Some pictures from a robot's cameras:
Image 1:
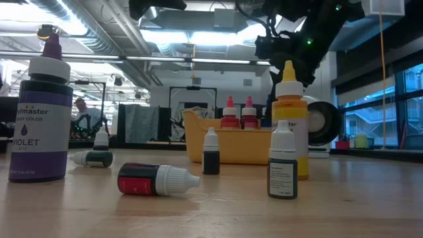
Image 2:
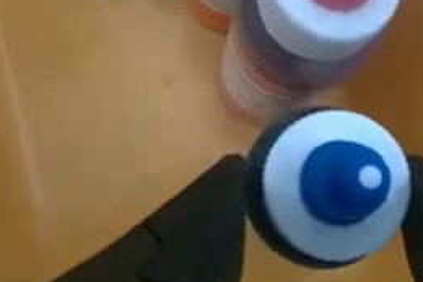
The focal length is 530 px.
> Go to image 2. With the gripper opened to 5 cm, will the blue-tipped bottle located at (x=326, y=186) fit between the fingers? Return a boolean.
True
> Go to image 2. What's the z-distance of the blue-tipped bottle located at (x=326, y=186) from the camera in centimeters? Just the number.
9
